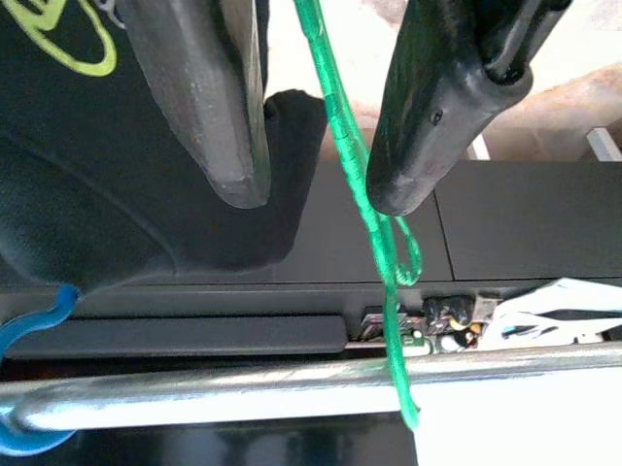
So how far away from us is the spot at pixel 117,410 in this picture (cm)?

15.9 cm.

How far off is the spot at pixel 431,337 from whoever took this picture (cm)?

108.2 cm.

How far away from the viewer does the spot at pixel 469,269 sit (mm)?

827 mm.

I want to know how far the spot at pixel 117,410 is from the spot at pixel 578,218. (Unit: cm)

102.1 cm.

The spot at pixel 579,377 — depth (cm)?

14.9 cm.

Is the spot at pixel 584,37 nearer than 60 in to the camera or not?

Yes.

